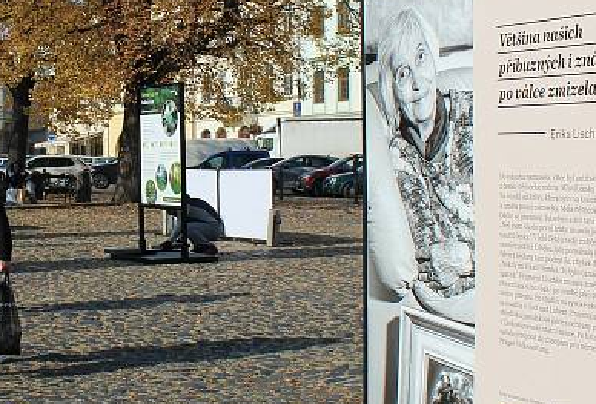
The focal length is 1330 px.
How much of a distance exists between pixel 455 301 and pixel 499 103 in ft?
2.05

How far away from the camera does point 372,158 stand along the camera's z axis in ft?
14.4

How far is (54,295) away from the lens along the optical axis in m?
14.8

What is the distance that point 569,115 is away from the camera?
11.3ft

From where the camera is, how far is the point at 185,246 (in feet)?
62.6

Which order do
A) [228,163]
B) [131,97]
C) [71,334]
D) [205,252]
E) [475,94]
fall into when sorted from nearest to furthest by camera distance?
[475,94]
[71,334]
[205,252]
[131,97]
[228,163]

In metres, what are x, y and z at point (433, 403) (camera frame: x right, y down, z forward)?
(0.42, 0.62, 4.12)

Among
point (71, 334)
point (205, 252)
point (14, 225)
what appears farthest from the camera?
point (14, 225)

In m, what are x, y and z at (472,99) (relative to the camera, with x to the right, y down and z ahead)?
(0.49, -0.29, 3.81)

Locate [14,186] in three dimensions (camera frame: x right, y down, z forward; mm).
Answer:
(-8264, -460, 38391)

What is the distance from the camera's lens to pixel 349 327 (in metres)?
12.4

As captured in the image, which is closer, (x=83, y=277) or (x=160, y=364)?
(x=160, y=364)

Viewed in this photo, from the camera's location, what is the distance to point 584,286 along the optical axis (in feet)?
11.2

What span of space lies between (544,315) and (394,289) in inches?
31.9

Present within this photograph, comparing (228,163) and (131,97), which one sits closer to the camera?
(131,97)

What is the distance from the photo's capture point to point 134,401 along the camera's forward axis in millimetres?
8741

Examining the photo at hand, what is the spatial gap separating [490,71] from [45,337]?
27.8 ft

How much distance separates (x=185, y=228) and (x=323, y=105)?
58.6m

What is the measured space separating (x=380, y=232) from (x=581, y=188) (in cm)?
106

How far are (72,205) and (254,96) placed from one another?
620 centimetres

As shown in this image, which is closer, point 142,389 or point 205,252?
point 142,389

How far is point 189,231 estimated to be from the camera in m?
21.2

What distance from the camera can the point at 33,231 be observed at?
86.2 ft
